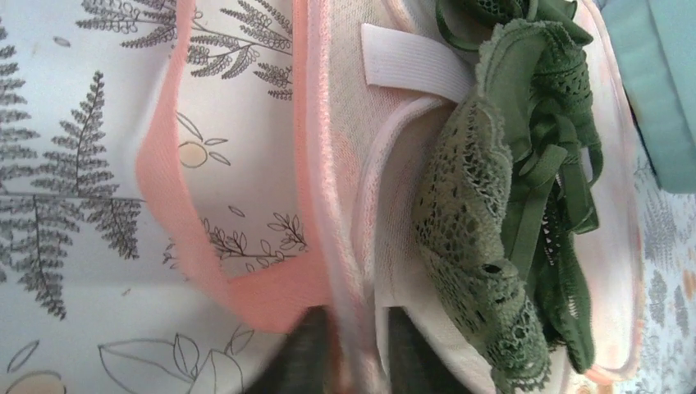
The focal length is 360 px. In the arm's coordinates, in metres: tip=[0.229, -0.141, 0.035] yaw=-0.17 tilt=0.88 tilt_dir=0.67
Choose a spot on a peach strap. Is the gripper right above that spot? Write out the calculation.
Peach strap: at (269, 295)
Spot straight below the gripper: (355, 324)
Error right in the picture ≈ -0.012 m
Error up in the picture ≈ 0.006 m
Picture right, in the arm's axes = (cos(yaw), sin(yaw)) = (cos(-0.17), sin(-0.17)) = (0.986, -0.169)
Picture up, in the arm's axes = (-sin(yaw), cos(yaw)) = (0.169, 0.986)
Move = error right × picture right + error up × picture up = -0.012 × (0.986, -0.169) + 0.006 × (0.169, 0.986) = (-0.011, 0.008) m
Goal = tip + move = (0.229, -0.141) + (-0.011, 0.008) = (0.218, -0.133) m
Distance to move = √((-0.011)² + 0.008²) = 0.014 m
Lined up (within 0.02 m)? 0.014 < 0.02, so yes
